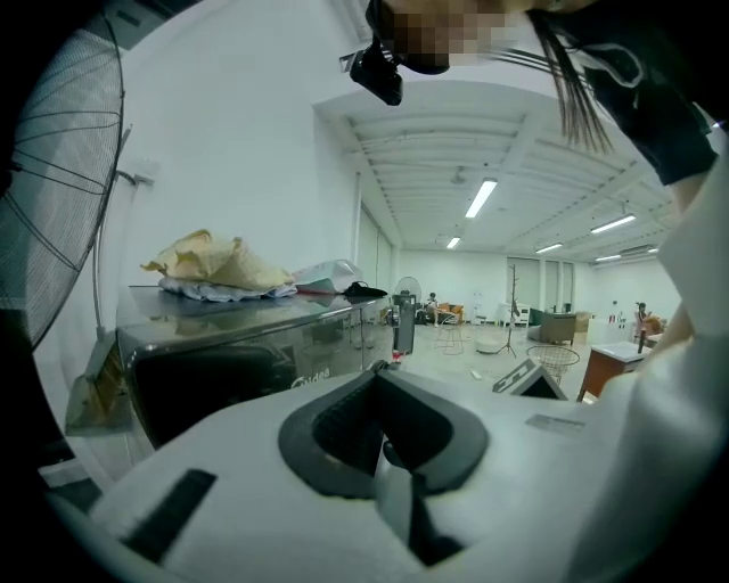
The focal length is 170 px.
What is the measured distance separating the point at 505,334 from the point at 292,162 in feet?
16.843

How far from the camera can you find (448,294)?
4604 mm

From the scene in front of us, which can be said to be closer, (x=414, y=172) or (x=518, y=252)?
(x=414, y=172)

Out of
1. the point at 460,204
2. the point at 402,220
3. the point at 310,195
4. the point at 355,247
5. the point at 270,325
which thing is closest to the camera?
the point at 270,325

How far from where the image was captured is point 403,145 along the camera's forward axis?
1.597 meters

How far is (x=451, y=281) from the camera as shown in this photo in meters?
4.564

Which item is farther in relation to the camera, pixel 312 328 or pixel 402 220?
pixel 402 220

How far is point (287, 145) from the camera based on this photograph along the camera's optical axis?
2.744 ft

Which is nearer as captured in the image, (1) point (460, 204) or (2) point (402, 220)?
(1) point (460, 204)

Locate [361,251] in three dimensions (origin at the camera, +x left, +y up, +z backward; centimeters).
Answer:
(10.3, 64.9, -275.7)

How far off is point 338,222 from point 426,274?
365.3 centimetres

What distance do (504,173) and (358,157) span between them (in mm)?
1804

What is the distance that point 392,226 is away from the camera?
392.3cm

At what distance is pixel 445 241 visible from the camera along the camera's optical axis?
167.63 inches

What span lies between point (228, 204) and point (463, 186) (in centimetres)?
289.8

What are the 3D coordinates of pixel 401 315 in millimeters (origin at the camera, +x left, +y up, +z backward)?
(-527, -399, -2654)

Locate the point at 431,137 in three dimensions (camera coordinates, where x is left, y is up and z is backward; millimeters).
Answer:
(-670, 1636, -1403)

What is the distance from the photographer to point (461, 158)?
64.75 inches

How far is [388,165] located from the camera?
2.002 metres

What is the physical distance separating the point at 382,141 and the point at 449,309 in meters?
4.343

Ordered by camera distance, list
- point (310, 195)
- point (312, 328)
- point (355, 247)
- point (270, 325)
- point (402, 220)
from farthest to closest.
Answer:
point (402, 220), point (355, 247), point (310, 195), point (312, 328), point (270, 325)

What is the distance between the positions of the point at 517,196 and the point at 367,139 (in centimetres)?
252.4

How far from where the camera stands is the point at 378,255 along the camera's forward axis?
146.86 inches
